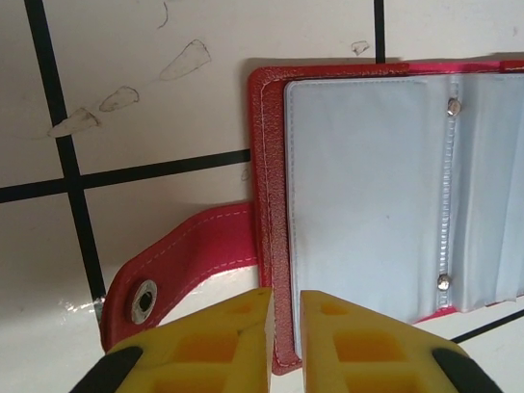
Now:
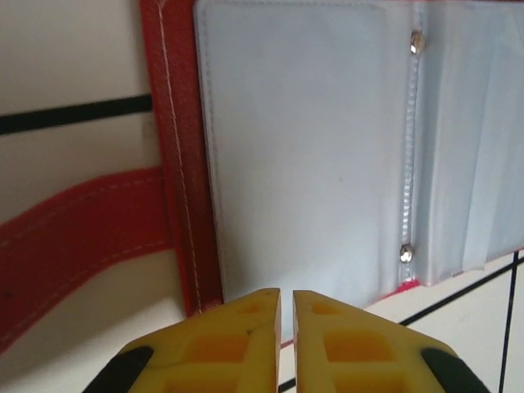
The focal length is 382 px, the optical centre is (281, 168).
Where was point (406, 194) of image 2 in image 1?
[444, 230]
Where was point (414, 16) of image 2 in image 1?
[451, 87]
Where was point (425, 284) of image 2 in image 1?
[461, 311]
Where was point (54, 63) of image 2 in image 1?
[189, 129]
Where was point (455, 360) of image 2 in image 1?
on the gripper
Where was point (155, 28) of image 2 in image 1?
[257, 104]
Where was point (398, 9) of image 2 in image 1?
[437, 83]
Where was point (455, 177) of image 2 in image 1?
[487, 218]
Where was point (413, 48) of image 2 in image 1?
[450, 112]
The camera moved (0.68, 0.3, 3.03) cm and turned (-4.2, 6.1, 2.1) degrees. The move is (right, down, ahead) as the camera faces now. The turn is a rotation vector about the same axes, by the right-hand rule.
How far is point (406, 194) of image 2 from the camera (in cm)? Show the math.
Same point in image 1: (444, 230)
Lens distortion: small
With the camera's turn undone = (444, 230) rotated by (4.2, -6.1, -2.1) degrees = (398, 195)
Shift in x = 398 - 406 = -8 px, too small to triangulate
Depth by eye ≈ 12.2 cm
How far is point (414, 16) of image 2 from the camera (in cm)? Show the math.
Same point in image 1: (451, 87)
Lens distortion: small
With the camera's turn undone = (451, 87) rotated by (4.2, -6.1, -2.1) degrees = (403, 56)
Shift in y = 56 - 16 = 40 px
Pixels from centre = 56 - 168 = -112 px
Depth = (focal length * move down - pixels from centre * move ahead) / shift = (382 * 0.3 - (-112) * 3.03) / 40 = (114.6 - (-339.36)) / 40 = 453.96 / 40 = 11.3 cm
